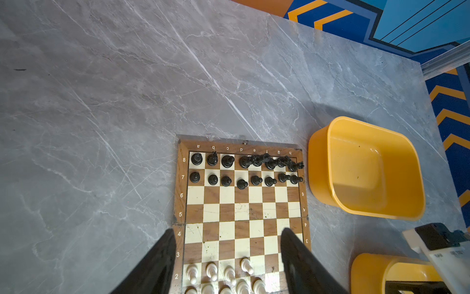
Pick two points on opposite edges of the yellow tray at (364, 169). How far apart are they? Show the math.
Real span ≈ 24.6 cm
Opposite edges: (308, 160), (421, 174)
Span in pixels = √((421 - 308)² + (174 - 160)²) = 114 px
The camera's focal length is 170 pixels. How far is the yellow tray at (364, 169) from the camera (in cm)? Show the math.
Distance = focal length · real span / span in pixels = 170 · 24.6 / 114 = 36.7 cm
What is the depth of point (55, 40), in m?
0.262
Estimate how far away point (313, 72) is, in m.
0.413
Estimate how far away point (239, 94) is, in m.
0.337
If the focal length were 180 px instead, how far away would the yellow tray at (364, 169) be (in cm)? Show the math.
Distance = focal length · real span / span in pixels = 180 · 24.6 / 114 = 38.8 cm
